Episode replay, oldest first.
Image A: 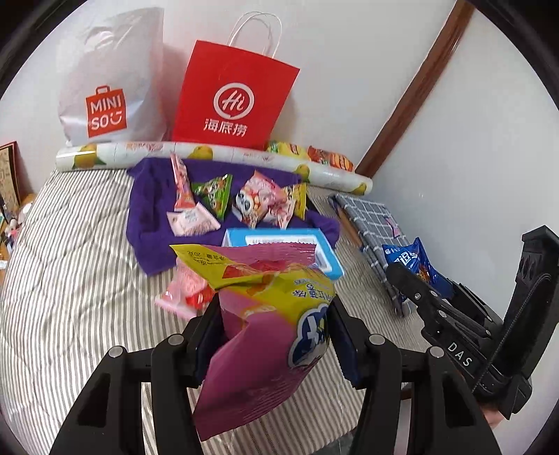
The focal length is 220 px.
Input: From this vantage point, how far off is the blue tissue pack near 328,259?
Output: about 30.3 cm
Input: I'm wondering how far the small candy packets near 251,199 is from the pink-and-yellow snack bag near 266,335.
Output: about 28.7 cm
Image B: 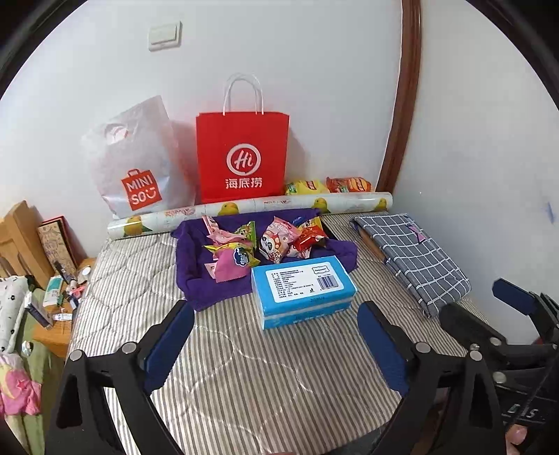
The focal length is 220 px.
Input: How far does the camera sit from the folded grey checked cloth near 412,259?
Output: about 44.3 cm
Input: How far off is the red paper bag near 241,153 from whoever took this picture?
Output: about 48.8 cm
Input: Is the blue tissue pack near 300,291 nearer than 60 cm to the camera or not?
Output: yes
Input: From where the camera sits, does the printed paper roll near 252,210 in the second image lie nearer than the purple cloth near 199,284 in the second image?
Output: no
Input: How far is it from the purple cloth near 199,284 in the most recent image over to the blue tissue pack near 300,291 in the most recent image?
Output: about 16.4 cm
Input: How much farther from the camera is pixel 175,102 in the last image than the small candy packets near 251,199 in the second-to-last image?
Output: 9.8 cm
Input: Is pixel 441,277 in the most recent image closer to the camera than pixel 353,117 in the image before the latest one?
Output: yes
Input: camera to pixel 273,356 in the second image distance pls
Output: about 28.4 cm
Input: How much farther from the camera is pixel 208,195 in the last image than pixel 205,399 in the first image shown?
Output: 47.1 cm
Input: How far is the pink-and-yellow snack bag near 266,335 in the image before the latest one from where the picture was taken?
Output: about 7.8 cm
